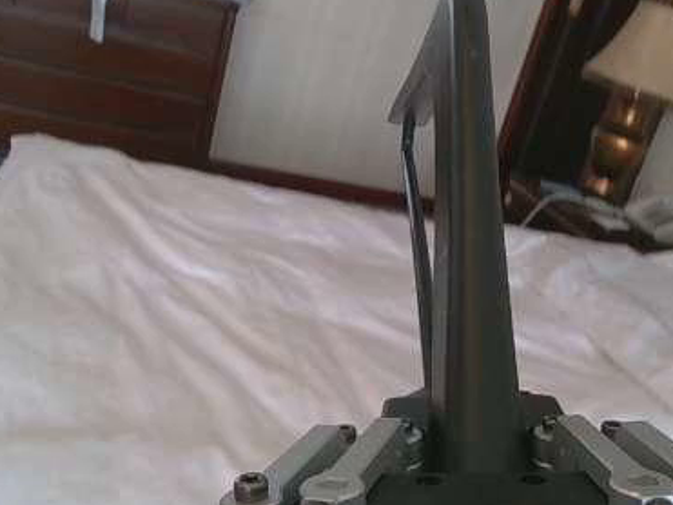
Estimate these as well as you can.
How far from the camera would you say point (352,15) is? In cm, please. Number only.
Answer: 346.7
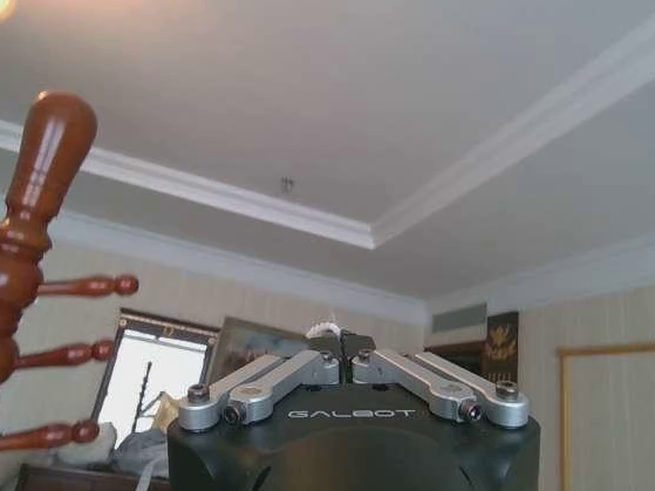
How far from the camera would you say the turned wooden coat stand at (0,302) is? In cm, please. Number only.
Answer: 53.5
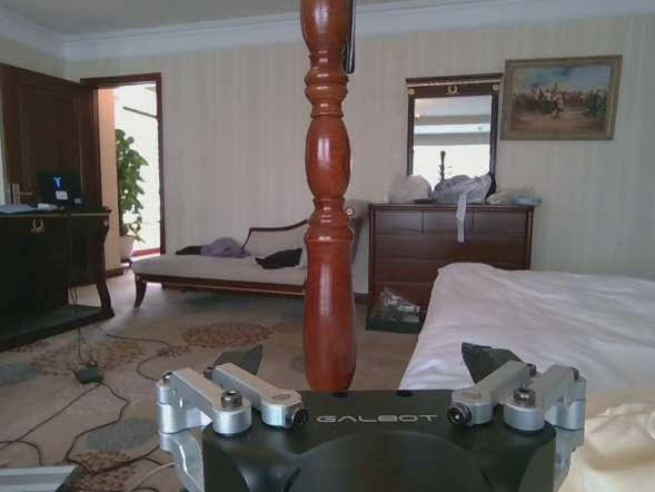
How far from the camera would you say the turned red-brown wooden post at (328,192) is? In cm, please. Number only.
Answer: 73.6
